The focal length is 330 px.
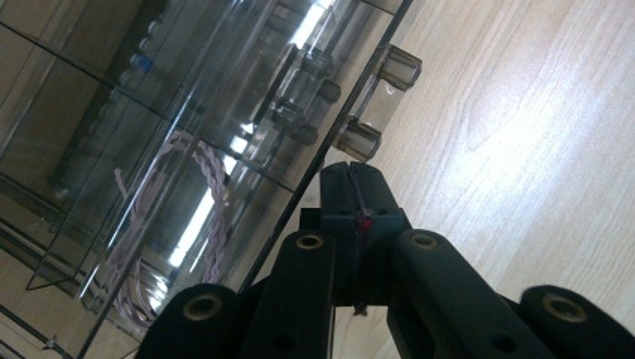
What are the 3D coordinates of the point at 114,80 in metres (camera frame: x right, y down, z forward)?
(-0.129, -0.064, 0.206)

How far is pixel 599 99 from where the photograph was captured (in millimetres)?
173

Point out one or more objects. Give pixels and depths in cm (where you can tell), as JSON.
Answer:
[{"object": "clear organizer box", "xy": [225, 141]}, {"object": "clear cylindrical knobs", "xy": [378, 102]}, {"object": "desk", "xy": [523, 150], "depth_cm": 17.6}]

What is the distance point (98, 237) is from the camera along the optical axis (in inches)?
7.90

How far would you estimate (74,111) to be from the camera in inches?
8.14

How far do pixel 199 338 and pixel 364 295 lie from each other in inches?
1.83

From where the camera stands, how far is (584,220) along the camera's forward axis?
17.1 centimetres

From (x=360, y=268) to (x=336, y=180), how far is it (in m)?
0.03

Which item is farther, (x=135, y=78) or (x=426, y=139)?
(x=135, y=78)

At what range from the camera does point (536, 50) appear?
178 millimetres

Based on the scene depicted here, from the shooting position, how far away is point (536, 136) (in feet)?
0.57

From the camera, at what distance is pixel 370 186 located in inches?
3.85

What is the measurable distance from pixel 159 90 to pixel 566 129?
23.7 centimetres

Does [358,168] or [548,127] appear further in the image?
[548,127]

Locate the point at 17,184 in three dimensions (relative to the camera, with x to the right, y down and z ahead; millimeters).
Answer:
(-193, 3, 208)

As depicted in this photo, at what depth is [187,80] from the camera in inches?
7.92

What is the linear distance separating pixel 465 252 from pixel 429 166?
50 mm

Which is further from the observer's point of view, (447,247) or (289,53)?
(289,53)
